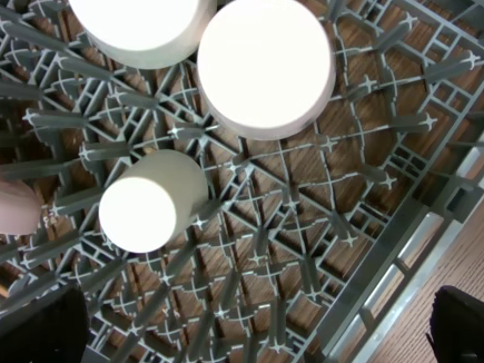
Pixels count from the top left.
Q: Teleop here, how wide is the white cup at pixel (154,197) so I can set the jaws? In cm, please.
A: 6.0 cm.
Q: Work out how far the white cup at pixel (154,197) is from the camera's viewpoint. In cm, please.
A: 25.6 cm.
